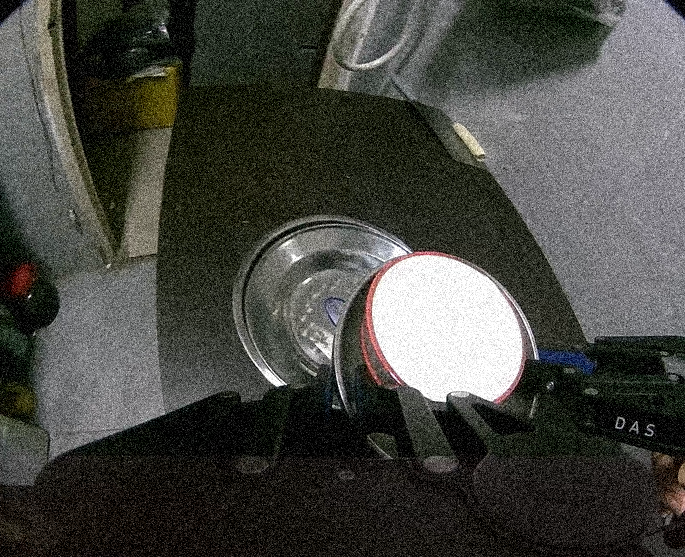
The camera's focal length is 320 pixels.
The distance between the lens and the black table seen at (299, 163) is three hundred fifty-one millimetres.
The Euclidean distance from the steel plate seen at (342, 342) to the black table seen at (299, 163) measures two hundred seventy-five millimetres.
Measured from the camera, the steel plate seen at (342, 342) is one hundred forty-seven millimetres away.
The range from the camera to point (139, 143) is one thousand two hundred seventy-one millimetres.
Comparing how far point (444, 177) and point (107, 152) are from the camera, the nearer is point (444, 177).
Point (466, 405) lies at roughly eighty-eight millimetres from the camera.
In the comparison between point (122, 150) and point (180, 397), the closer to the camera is point (180, 397).
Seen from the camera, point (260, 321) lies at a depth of two hundred eighteen millimetres.
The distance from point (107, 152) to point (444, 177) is one thousand six hundred sixty-four millimetres.
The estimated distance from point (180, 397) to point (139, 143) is one thousand six hundred seventy-five millimetres.
